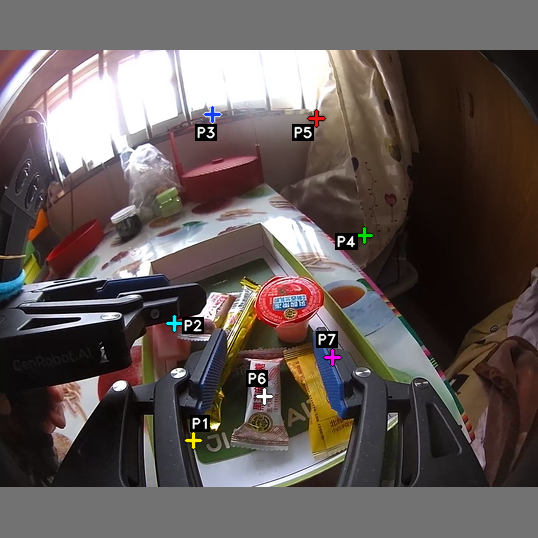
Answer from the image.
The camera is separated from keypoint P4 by 53.5 centimetres.
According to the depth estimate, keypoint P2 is 15.1 centimetres from the camera.
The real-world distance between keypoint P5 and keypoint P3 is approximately 35.9 centimetres.
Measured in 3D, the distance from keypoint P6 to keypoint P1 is 6.6 centimetres.
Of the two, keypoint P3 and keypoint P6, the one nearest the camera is keypoint P6.
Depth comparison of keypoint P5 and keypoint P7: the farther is keypoint P5.
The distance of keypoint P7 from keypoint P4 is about 53.4 centimetres.
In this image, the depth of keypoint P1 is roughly 10.7 centimetres.
